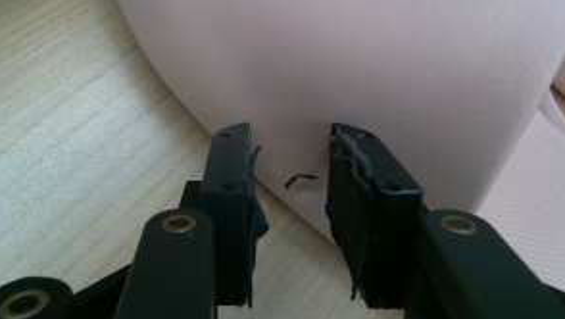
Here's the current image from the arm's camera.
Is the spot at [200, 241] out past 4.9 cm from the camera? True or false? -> True.
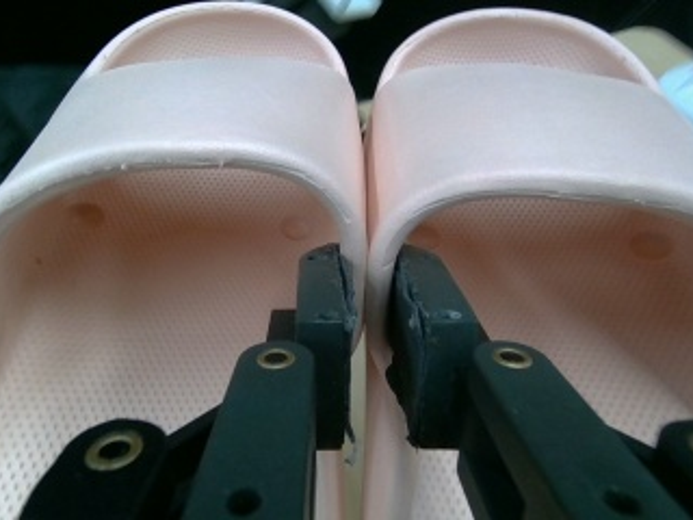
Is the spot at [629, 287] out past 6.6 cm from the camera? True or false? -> True.
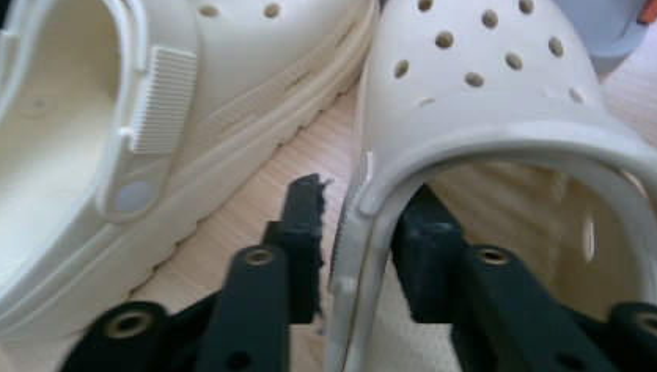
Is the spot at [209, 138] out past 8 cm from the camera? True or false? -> True.
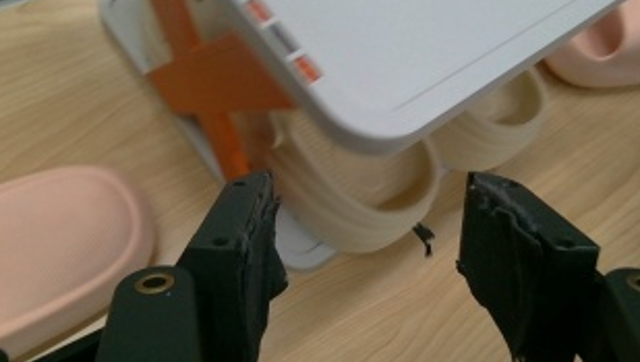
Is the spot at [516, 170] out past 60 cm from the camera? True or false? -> False.
